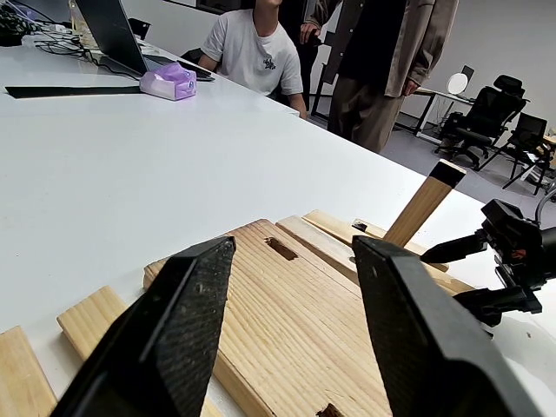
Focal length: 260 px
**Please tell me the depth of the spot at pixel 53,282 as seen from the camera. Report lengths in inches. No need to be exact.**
Somewhere near 8 inches.

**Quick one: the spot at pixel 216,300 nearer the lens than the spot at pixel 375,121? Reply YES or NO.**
YES.

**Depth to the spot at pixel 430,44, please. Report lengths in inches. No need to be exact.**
Somewhere near 40 inches.

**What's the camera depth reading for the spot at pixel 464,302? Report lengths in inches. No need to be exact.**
It's 11 inches away.

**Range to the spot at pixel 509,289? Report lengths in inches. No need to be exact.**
Approximately 9 inches.

